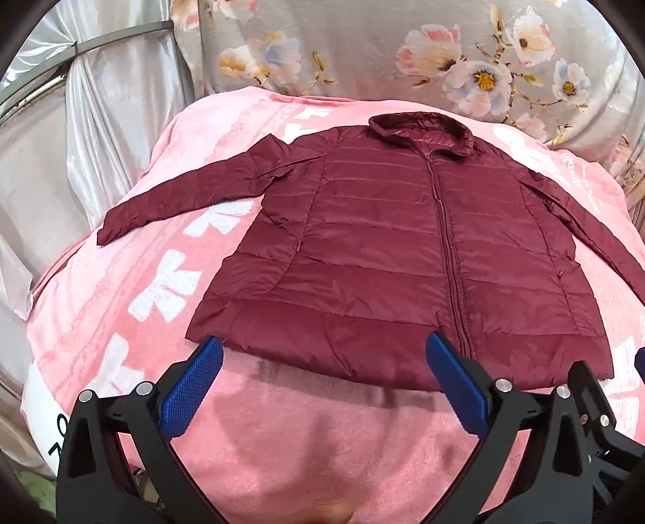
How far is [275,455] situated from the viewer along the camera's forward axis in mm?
151

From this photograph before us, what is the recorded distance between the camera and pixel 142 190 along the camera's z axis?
1.482ft

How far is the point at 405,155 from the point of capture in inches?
16.67

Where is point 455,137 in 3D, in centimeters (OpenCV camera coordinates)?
(30.0, -28.0, 45.0)

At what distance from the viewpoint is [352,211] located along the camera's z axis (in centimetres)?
31.3

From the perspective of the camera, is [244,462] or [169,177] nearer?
[244,462]

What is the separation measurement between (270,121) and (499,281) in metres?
0.618

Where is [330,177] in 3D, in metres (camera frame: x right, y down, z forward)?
(0.012, -0.133, 0.377)

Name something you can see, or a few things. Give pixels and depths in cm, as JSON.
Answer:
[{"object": "maroon quilted jacket", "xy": [387, 257], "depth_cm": 25.6}, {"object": "pink blanket", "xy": [257, 435], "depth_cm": 16.3}]

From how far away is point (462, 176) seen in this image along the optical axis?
0.372 m

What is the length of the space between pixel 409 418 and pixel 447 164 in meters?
0.426

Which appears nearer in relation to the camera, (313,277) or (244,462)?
(244,462)

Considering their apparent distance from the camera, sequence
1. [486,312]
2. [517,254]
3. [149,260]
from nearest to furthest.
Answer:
[486,312] → [517,254] → [149,260]

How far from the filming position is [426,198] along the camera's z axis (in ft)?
1.059

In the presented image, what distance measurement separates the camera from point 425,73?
0.481 meters

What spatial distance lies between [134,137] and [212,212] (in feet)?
1.432

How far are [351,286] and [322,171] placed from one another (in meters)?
0.240

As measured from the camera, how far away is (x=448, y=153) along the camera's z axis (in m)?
0.416
